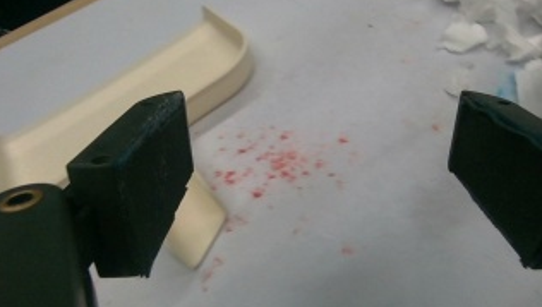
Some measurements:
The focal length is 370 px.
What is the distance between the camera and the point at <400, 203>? Around 15.9 cm.
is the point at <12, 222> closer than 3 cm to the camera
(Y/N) N.
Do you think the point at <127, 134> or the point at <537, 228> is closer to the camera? That would be the point at <537, 228>.
